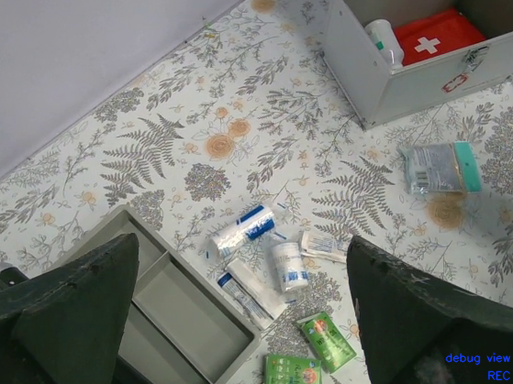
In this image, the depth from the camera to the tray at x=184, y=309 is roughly 467 mm.
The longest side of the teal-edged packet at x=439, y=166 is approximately 104 mm.
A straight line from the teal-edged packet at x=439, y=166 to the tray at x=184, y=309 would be 379 mm long.
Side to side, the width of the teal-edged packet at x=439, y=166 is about 67 mm.
